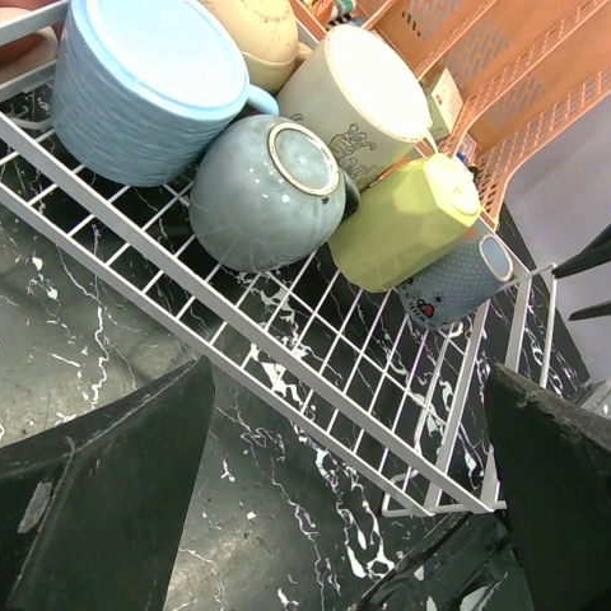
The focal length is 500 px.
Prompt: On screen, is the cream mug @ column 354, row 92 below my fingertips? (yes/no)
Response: no

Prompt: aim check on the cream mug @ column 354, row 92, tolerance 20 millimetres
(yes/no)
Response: no

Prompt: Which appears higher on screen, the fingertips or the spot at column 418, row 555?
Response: the fingertips

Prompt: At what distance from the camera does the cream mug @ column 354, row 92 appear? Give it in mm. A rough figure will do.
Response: 333 millimetres

